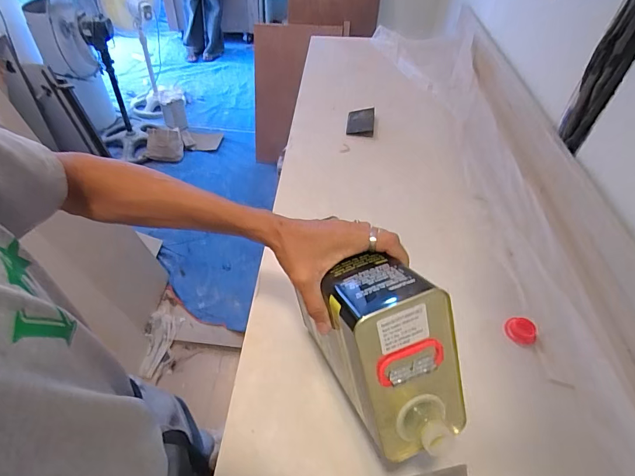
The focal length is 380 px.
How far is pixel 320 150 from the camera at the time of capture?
0.949m

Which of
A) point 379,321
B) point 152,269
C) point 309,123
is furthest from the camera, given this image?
point 152,269

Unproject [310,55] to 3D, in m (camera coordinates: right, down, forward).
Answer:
(-0.032, -0.674, 1.410)

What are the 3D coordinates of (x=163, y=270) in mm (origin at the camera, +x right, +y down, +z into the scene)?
(-691, 144, 1644)

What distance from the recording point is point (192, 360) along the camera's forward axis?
145.8 centimetres

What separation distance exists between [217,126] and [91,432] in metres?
2.601

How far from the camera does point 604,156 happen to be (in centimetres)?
83.0

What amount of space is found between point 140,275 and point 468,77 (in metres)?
1.451

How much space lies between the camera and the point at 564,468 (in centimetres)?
49.2

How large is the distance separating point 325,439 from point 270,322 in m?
0.178

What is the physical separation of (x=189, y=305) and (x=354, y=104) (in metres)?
1.074

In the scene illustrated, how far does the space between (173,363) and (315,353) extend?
1.110 metres

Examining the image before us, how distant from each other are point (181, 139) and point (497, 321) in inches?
88.83

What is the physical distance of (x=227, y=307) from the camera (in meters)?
1.592

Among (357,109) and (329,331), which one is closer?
(329,331)

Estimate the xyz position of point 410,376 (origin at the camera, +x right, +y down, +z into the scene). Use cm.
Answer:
(7.9, 12.1, 34.3)

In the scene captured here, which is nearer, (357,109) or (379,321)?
(379,321)

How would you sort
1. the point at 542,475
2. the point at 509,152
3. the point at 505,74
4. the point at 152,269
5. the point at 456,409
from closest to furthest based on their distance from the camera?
the point at 456,409
the point at 542,475
the point at 509,152
the point at 505,74
the point at 152,269

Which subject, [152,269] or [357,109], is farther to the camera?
[152,269]

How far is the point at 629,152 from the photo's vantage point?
0.810m

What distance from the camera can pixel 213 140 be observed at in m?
2.478

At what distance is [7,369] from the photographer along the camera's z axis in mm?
198

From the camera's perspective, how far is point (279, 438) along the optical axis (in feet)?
1.549
